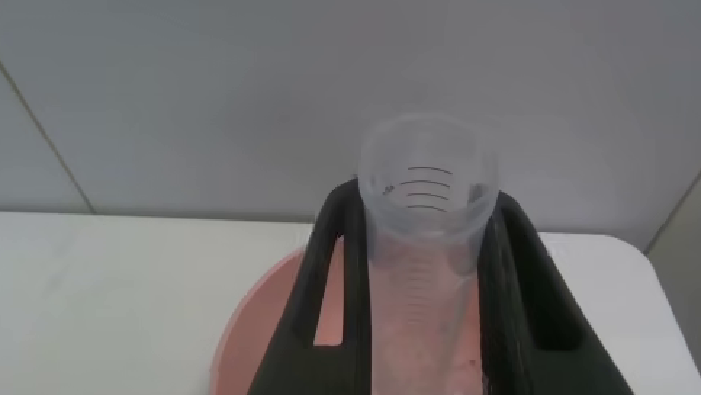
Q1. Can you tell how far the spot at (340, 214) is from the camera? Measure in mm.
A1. About 115 mm.

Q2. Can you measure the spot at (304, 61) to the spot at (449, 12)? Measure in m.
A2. About 0.076 m.

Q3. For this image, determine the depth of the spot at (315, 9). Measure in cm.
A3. About 22.6 cm.

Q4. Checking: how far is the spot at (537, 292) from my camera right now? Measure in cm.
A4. About 8.7 cm.

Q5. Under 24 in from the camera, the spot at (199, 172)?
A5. Yep.

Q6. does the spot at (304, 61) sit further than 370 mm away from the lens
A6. Nope.

